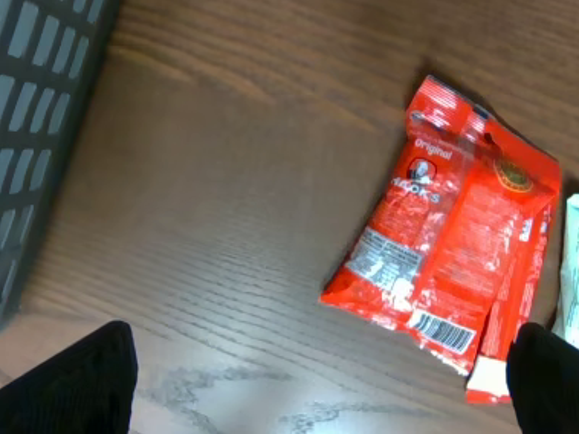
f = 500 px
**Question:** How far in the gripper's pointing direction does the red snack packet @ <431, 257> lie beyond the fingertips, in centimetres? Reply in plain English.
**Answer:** The gripper's remaining advance to be level with the red snack packet @ <431, 257> is 18.8 centimetres.

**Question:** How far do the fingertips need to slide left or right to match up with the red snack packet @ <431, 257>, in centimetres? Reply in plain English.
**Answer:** The lateral offset of the red snack packet @ <431, 257> from the gripper fingertips is 7.2 centimetres to the right.

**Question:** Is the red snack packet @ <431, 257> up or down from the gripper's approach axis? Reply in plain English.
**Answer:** To aim directly at the red snack packet @ <431, 257>, the end effector must shift, in its own frame, down.

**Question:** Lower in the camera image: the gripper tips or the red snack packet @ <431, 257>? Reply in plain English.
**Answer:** In the camera image, the gripper tips appear lower than the red snack packet @ <431, 257>.

